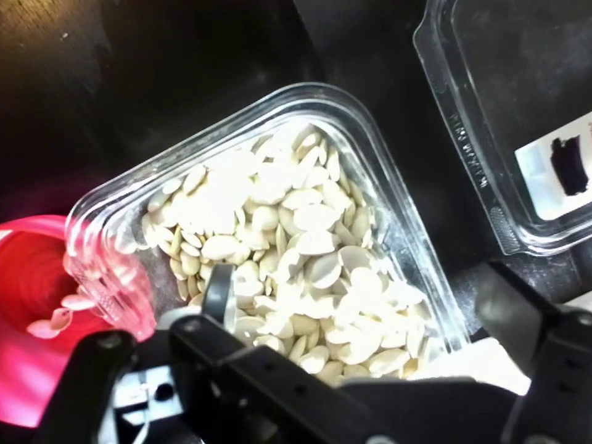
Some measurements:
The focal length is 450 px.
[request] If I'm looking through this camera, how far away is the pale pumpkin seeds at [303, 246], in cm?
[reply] 21.0 cm
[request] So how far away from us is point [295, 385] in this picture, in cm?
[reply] 8.6 cm
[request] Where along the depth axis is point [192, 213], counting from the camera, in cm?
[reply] 22.5 cm
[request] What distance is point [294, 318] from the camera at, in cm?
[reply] 24.1 cm
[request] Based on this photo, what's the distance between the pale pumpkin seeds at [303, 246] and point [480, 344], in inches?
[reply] 6.3 in
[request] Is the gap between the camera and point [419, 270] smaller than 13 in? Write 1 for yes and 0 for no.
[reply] 1
